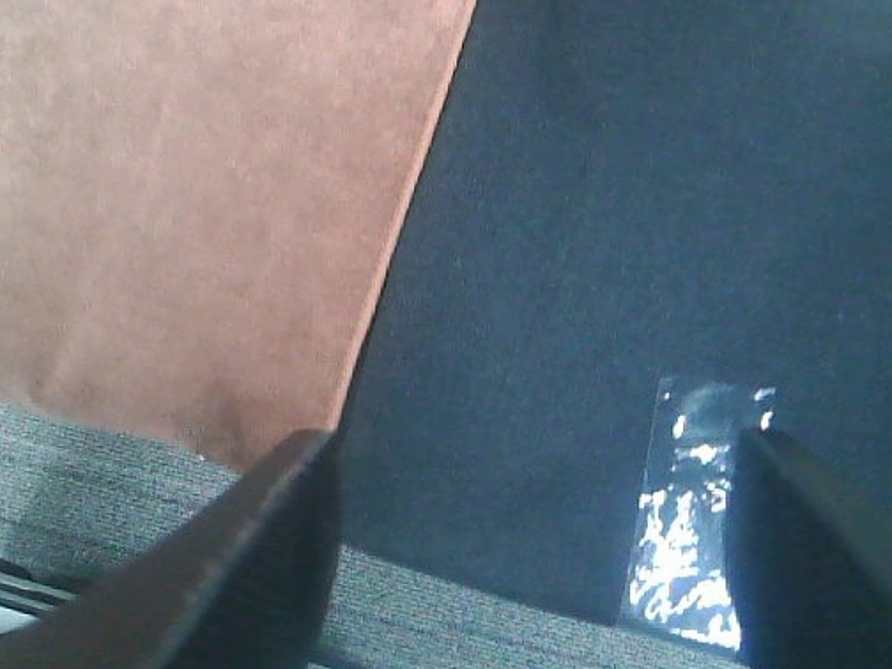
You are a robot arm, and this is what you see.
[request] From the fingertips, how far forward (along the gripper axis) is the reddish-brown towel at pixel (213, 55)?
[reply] ~29.6 cm
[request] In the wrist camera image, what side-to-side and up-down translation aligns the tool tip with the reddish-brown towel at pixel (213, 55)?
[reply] 13.4 cm left, 1.9 cm up
